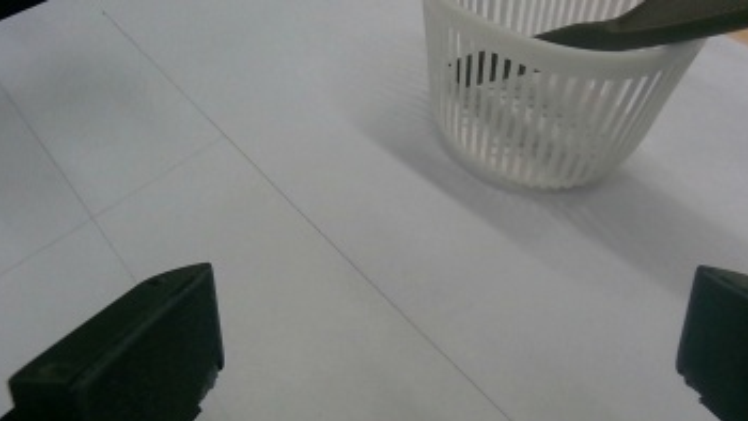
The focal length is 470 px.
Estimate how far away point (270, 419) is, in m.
0.208
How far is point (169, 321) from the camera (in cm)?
7.3
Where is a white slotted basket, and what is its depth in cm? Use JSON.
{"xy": [546, 122], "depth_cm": 21.5}
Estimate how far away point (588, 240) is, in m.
0.245
